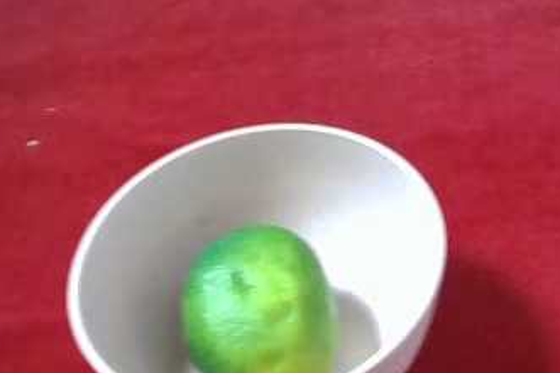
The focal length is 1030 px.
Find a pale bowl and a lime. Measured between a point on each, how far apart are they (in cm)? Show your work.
Pale bowl: at (386, 192), depth ≈ 44.3 cm
Lime: at (259, 312), depth ≈ 40.5 cm
Gap in the image plane ≈ 7.2 cm
Depth gap = 44.3 - 40.5 = 3.8 cm
Distance = √(gap in the image plane² + depth gap²) = √(7.2² + 3.8²) = 8.1 cm
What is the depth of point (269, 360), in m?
0.40
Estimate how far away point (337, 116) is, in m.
0.56
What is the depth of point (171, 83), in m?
0.59
